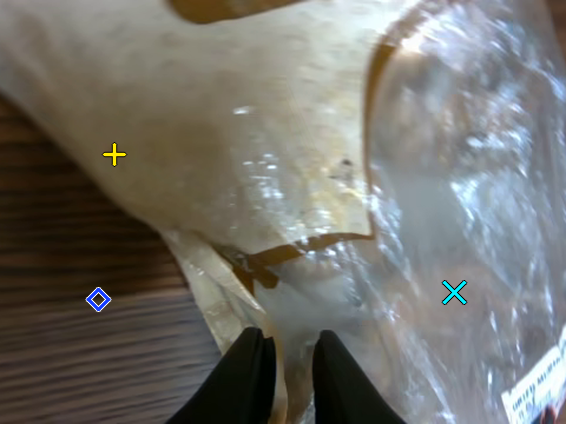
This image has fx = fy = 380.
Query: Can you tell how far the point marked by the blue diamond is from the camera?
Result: The point marked by the blue diamond lies at roughly 10.8 cm from the camera.
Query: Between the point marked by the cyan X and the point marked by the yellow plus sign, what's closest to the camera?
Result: Of the point marked by the cyan X and the point marked by the yellow plus sign, nearest the camera position is the point marked by the yellow plus sign.
